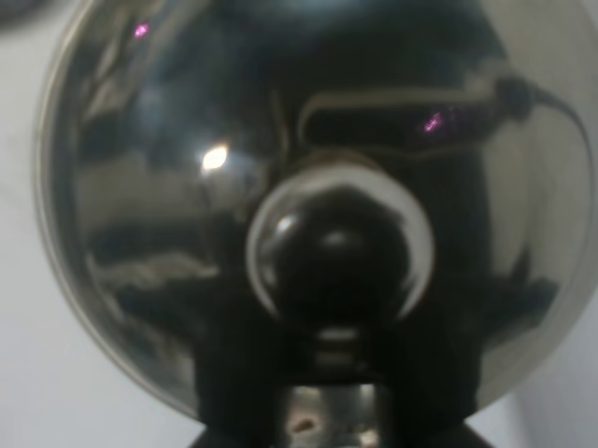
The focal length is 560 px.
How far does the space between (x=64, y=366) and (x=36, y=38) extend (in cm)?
12.9

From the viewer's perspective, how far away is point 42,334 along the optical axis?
22.8 cm

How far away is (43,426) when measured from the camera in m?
0.234

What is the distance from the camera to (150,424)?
0.841 feet

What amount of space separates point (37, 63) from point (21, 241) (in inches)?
2.64

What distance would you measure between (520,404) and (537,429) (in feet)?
0.082

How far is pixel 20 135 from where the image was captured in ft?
0.691

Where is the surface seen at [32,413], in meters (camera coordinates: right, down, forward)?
(-0.108, 0.076, 0.232)

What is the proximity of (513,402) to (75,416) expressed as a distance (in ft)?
0.919

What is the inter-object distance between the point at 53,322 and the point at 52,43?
108 millimetres

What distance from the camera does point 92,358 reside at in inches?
9.42

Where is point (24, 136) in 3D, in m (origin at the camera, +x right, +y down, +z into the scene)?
(-0.101, -0.034, 0.211)

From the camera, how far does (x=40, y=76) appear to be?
0.210 m

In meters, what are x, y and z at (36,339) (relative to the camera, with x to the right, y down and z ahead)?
(-0.104, 0.044, 0.227)

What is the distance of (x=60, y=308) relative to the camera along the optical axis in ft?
0.753

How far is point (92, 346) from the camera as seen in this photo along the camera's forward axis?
0.238 m

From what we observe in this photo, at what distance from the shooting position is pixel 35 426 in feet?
0.764
